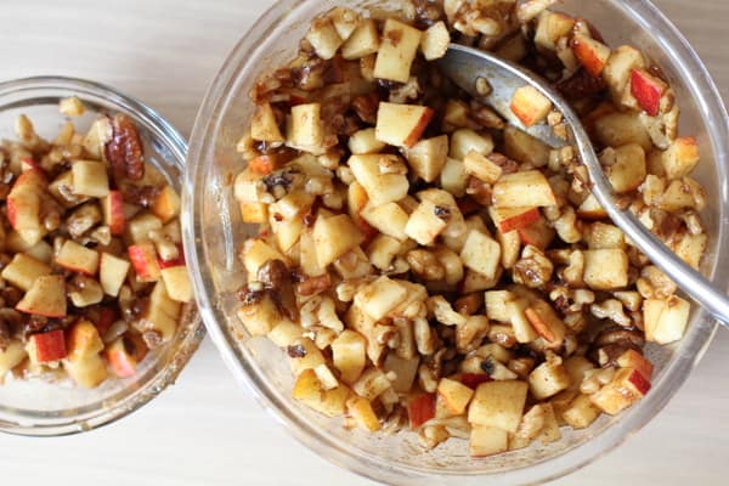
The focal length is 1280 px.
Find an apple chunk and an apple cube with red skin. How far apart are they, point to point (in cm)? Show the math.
Apple chunk: at (396, 51), depth ≈ 35.8 cm
Apple cube with red skin: at (27, 207), depth ≈ 38.7 cm
Offset in the image plane ≈ 11.9 cm
Depth offset = 38.7 - 35.8 = 2.9 cm
Total distance = √(offset in the image plane² + depth offset²) = √(11.9² + 2.9²) = 12.2 cm
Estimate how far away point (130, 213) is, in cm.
40.1
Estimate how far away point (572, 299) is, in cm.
36.0
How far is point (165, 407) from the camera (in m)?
0.41
